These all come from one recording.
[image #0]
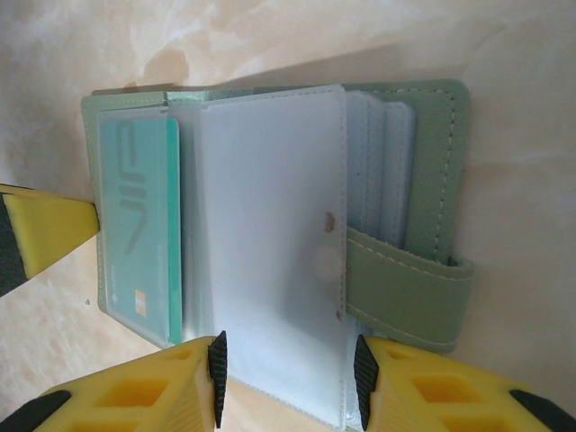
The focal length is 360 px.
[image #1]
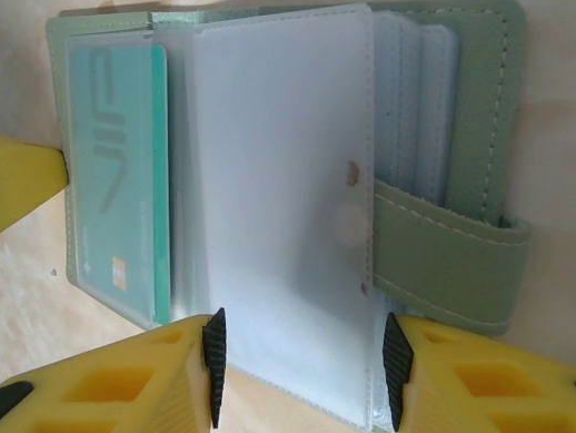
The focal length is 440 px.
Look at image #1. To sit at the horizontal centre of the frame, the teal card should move right.
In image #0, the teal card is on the left.
